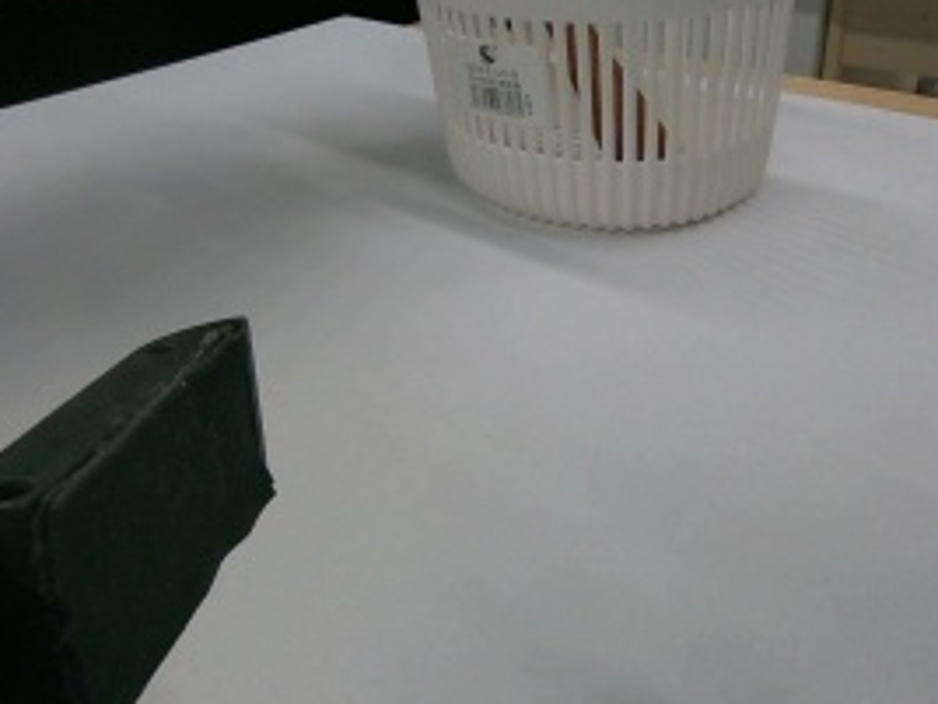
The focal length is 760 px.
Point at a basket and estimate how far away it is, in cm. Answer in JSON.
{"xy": [607, 54], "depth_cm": 26.3}
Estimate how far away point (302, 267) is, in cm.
29.6
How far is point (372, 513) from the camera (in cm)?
18.9
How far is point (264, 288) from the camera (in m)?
0.284
